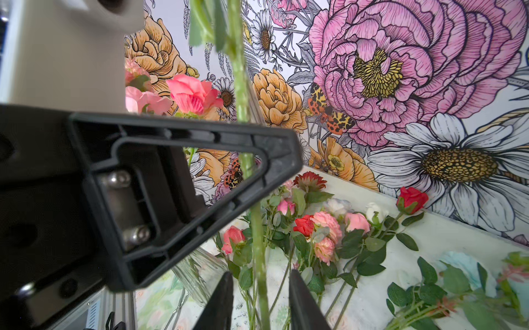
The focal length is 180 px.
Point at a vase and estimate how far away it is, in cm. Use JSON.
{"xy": [199, 271], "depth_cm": 42.2}
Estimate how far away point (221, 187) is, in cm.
82.2
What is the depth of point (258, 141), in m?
0.07
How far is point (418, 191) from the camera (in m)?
0.45
